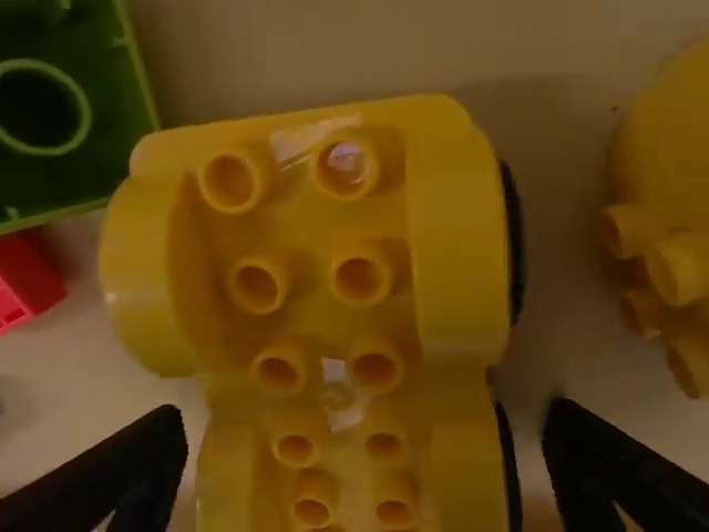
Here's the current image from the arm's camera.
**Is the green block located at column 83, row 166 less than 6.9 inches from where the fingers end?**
Yes.

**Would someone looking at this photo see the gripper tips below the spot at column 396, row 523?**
No.

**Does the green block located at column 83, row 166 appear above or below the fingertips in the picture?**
Above.

